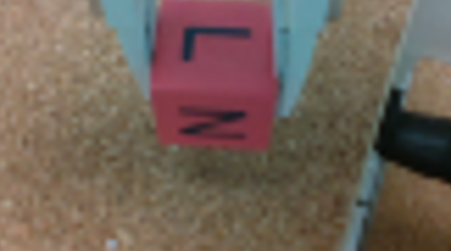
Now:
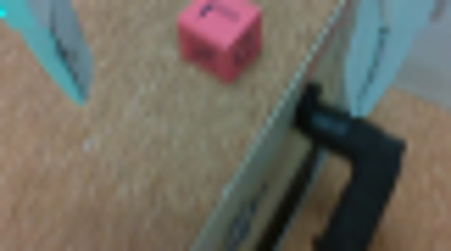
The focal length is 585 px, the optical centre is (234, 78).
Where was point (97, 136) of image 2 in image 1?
[125, 227]
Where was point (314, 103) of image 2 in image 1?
[399, 113]
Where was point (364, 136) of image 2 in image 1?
out of view
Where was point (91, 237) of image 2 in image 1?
out of view
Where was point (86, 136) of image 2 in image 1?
[109, 229]
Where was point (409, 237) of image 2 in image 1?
out of view
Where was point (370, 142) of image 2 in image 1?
out of view
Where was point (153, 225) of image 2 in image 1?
out of view
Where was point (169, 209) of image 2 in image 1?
out of view
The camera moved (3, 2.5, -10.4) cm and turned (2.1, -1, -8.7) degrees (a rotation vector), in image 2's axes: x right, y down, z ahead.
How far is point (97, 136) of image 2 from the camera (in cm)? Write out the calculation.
Match in image 1: (125, 227)
Lens distortion: small
Corrected for the turn = (125, 227) rotated by (-2.1, 1, 8.7) degrees = (111, 232)
Parallax in y = 232 - 136 = 96 px
Pixels from centre = 232 - 78 = 154 px
Depth = (focal length * move down - pixels from centre * move ahead) / parallax = (585 * 2.5 - 154 * (-10.4)) / 96 = (1462.5 - (-1601.6)) / 96 = 3064.1 / 96 = 31.9 cm
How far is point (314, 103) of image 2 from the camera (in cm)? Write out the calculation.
Match in image 1: (399, 113)
Lens distortion: small
Corrected for the turn = (399, 113) rotated by (-2.1, 1, 8.7) degrees = (402, 160)
Parallax in x = 402 - 314 = 88 px
Pixels from centre = 402 - 234 = 168 px
Depth = (focal length * move right - pixels from centre * move ahead) / parallax = (585 * 3 - 168 * (-10.4)) / 88 = (1755 - (-1747.2)) / 88 = 3502.2 / 88 = 39.8 cm
